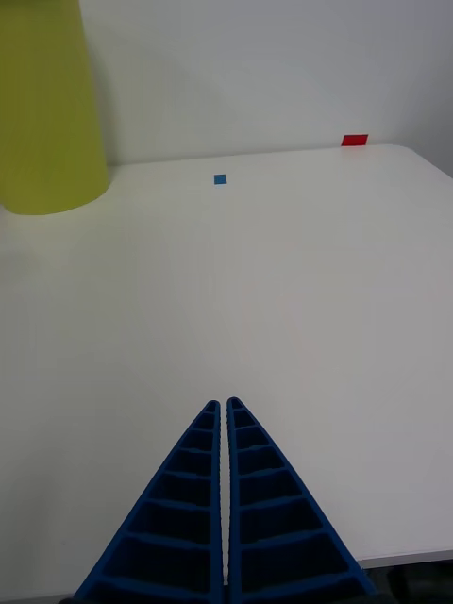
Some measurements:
The surface at (250, 482) vs the surface at (88, 504): is the first one nearer the camera? Yes or no? Yes
Am I right that the surface at (431, 102) is closer to the camera than the surface at (91, 585), or not? Yes or no? No
depth of the surface at (432, 60)
Measure in m. Roughly is fine. ~0.55 m
Need depth of the surface at (169, 158) from the camera. Measure in m. Roughly is fine. ~0.63 m
Work out how far the surface at (427, 300) is from the camera's viewpoint. Measure in m. Roughly is fine. ~0.32 m
